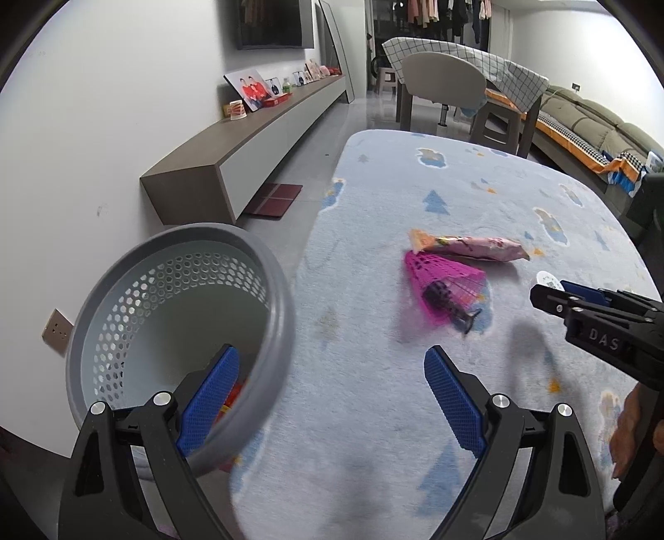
please estimate depth for the fluffy blue blanket @ [373, 415]
Answer: 0.148 m
Say which is nearer to the lens: the pink snack wrapper @ [472, 246] or the grey basket @ [124, 315].
Answer: The pink snack wrapper
Distance of the spot at pixel [260, 492] from the lens?
Answer: 0.113 m
How far off is the spot at pixel [259, 484] from whoever took this picture?
Answer: 0.117 m
The spot at pixel [448, 208] and the spot at pixel [221, 190]: which is further from the camera?
Answer: The spot at pixel [221, 190]
How far from the camera would you say the spot at pixel [128, 231] is?
Answer: 0.583 m
From the camera's point of view, is the spot at pixel [166, 185] or the spot at pixel [506, 219] farther away?
Answer: The spot at pixel [166, 185]
How far apart are the pink snack wrapper @ [472, 246] and the grey basket @ [124, 315] in real space, point to point?
Answer: 0.408 m
